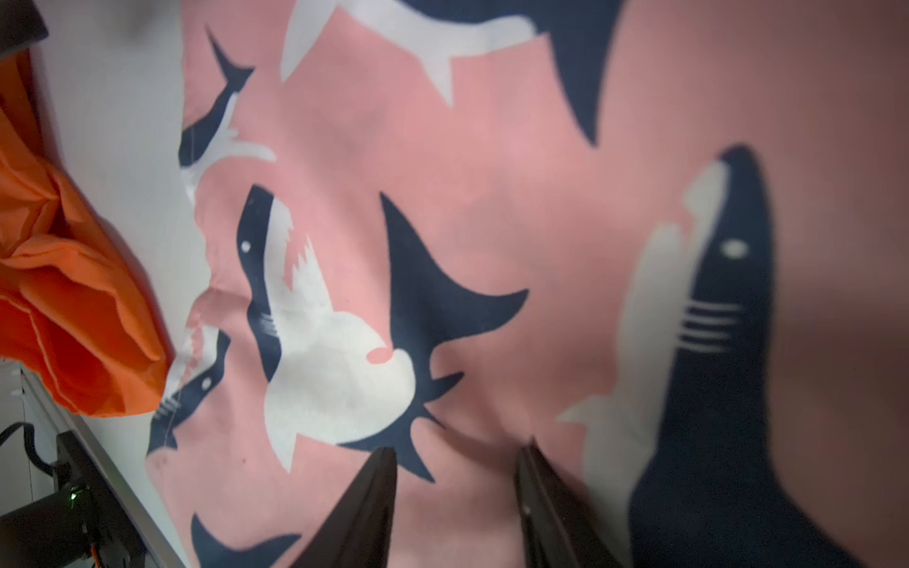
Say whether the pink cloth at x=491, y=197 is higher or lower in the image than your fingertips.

Higher

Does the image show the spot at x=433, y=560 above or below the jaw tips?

Below

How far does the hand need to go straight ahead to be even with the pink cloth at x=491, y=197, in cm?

2.4 cm

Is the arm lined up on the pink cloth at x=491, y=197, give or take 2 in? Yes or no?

No

